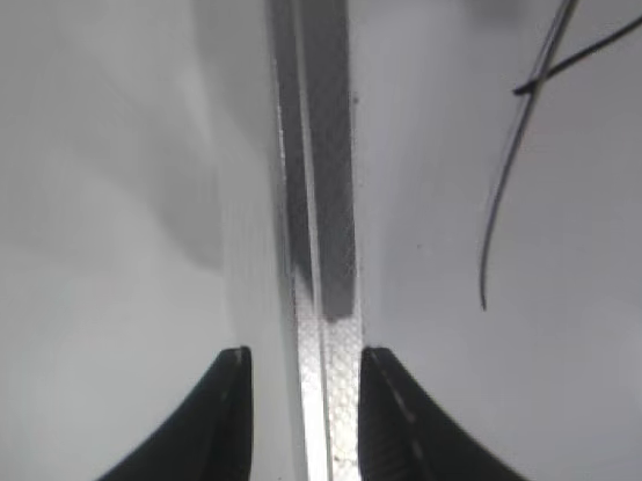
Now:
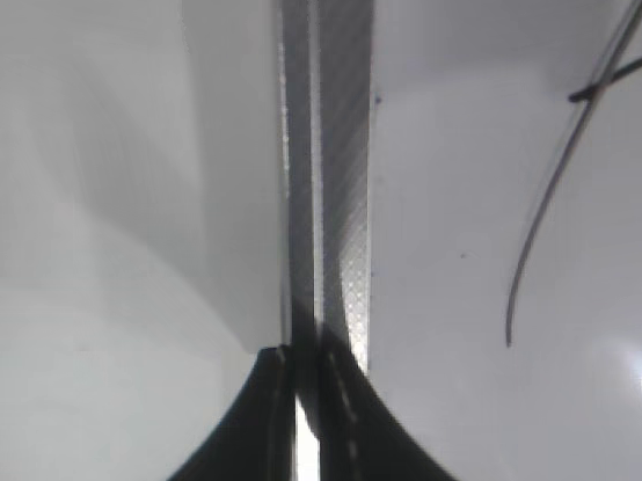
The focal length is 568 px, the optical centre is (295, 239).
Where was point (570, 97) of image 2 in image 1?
[515, 91]
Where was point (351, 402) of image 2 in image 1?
on the gripper
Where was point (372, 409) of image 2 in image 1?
on the gripper
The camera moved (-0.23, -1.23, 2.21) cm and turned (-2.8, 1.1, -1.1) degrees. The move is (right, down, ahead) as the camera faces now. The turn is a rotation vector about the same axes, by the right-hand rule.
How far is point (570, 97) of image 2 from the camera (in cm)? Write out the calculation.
Match in image 1: (515, 91)
Lens distortion: small
Corrected for the turn = (515, 91) rotated by (2.8, -1.1, 1.1) degrees = (509, 66)
Disparity in x = 509 − 570 = -61 px
Pixels from centre = 509 − 295 = 214 px
Depth = (focal length × move right − pixels from centre × move ahead) / disparity = (568 × (-0.23) − 214 × 2.21) / (-61) = (-130.64 − 472.94) / (-61) = -603.58 / (-61) = 9.9 cm
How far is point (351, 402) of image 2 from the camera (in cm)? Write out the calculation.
Match in image 1: it moves with the camera, so can't triangulate
Depth ≈ 9.2 cm
